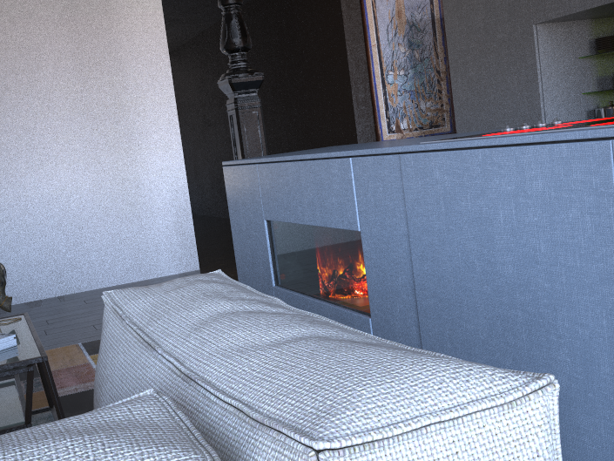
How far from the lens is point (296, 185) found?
300cm

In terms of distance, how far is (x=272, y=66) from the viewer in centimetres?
788

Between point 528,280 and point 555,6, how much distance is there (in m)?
3.44

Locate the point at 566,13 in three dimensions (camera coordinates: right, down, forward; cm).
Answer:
(155, -130, 472)

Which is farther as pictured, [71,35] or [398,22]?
[398,22]

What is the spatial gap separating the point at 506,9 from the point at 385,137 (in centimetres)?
165

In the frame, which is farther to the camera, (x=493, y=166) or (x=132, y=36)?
(x=132, y=36)

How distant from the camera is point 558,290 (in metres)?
1.76

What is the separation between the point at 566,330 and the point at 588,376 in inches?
4.2

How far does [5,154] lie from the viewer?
17.5ft

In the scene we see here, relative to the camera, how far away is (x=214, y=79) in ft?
31.5

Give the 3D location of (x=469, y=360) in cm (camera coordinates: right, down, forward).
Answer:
(44, 35, 213)

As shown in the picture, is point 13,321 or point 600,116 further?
point 600,116

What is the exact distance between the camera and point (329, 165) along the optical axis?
8.89 feet

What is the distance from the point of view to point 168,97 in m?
5.81

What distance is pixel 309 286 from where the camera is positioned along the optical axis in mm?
3099

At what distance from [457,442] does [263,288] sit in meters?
2.87

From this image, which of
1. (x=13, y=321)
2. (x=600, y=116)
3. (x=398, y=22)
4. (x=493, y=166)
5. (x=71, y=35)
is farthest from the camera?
(x=398, y=22)

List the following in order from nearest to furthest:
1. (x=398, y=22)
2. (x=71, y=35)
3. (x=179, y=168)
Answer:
(x=71, y=35) < (x=179, y=168) < (x=398, y=22)

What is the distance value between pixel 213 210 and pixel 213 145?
3.15 feet

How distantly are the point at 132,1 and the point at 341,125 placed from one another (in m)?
2.07

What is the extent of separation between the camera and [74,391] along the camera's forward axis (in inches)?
122

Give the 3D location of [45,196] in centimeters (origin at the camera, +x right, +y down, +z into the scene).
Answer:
(-189, -25, 548)
